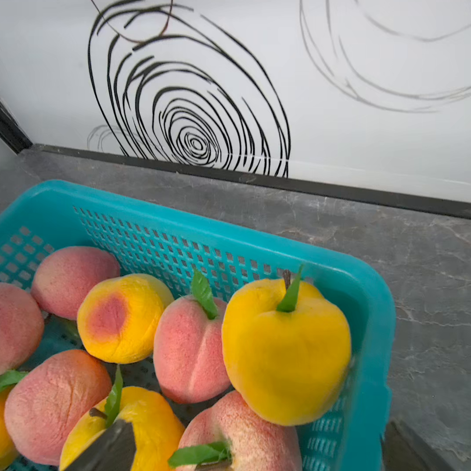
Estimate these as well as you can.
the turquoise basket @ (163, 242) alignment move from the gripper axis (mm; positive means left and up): 84, -31
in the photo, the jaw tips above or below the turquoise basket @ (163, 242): below
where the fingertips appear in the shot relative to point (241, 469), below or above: above
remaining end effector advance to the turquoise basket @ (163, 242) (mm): 164
